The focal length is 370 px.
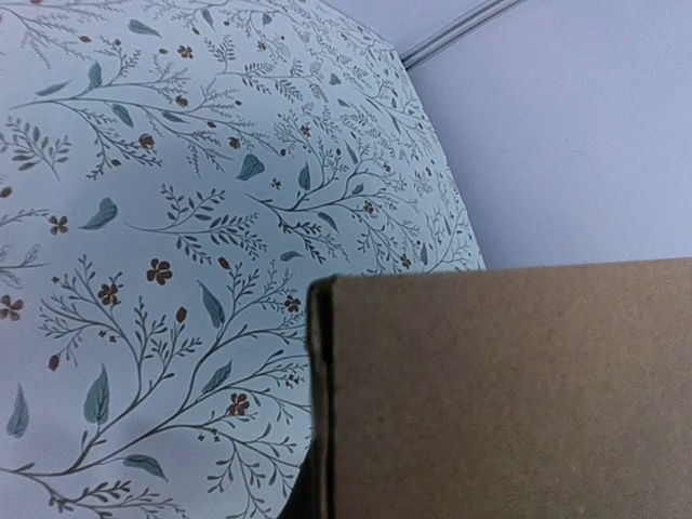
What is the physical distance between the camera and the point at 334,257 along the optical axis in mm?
327

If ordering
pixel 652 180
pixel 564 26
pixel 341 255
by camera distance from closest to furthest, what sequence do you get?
pixel 341 255, pixel 652 180, pixel 564 26

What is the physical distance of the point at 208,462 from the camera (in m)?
0.184

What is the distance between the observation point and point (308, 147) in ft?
1.156

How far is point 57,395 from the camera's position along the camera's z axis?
0.138 metres

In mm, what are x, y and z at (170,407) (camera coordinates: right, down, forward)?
(-98, 87, 182)

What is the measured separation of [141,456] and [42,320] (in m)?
0.089

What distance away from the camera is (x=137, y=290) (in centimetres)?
19.1

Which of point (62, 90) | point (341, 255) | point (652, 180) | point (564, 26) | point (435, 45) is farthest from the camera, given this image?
point (435, 45)

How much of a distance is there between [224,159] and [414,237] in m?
0.260

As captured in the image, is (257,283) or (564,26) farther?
(564,26)

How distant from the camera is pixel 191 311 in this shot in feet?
0.699

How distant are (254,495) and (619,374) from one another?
22.4 centimetres

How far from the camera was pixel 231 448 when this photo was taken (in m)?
0.199

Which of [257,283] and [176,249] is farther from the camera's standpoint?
[257,283]

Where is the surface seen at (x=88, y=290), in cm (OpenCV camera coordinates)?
(-13.9, 2.0, 16.8)

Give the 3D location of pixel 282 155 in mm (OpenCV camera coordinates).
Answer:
(-54, -89, 322)

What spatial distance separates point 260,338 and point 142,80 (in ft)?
0.698

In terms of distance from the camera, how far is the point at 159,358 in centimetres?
18.7

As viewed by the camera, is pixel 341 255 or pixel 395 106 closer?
pixel 341 255

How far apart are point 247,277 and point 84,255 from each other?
0.369 feet

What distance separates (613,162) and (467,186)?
28.5 cm

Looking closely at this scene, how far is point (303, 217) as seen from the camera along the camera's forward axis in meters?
0.315
